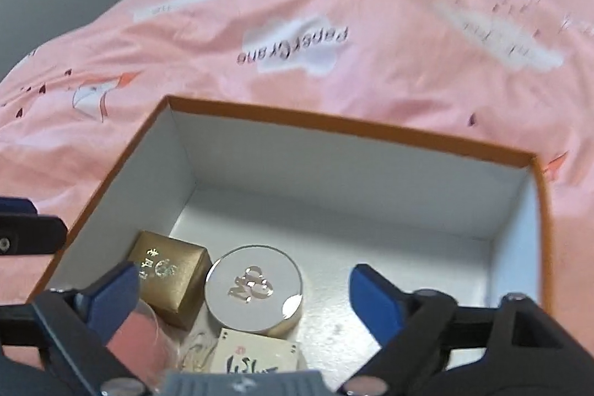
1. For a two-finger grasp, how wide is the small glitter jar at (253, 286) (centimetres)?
7 centimetres
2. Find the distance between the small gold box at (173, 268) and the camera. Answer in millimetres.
307 millimetres
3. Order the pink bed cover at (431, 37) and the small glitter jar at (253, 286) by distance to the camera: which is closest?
The small glitter jar
